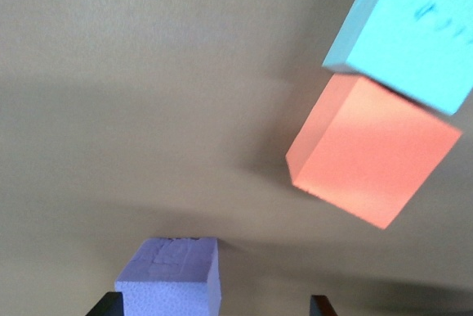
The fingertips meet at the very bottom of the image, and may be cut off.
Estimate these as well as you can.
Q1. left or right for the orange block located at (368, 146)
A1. right

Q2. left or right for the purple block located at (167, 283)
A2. left

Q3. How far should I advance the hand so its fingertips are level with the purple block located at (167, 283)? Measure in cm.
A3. 3.4 centimetres

